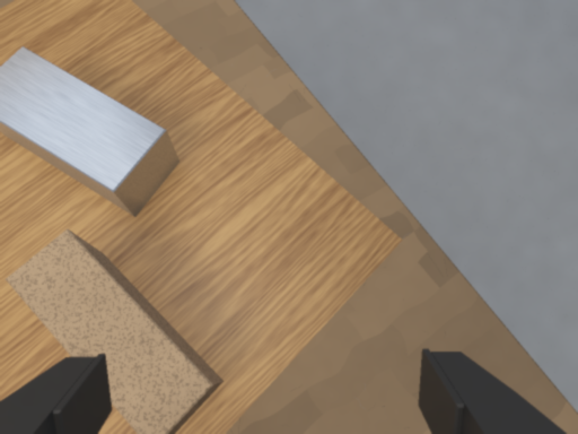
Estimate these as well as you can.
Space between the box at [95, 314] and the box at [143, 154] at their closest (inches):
1.1 in
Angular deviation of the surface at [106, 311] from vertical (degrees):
90 deg
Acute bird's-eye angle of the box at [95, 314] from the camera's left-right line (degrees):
43 deg
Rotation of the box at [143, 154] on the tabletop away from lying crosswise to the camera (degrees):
31 deg
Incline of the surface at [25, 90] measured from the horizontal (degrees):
0 deg
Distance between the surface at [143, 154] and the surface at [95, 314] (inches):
3.6 in
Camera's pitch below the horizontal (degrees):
70 deg
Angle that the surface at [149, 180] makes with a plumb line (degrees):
0 deg
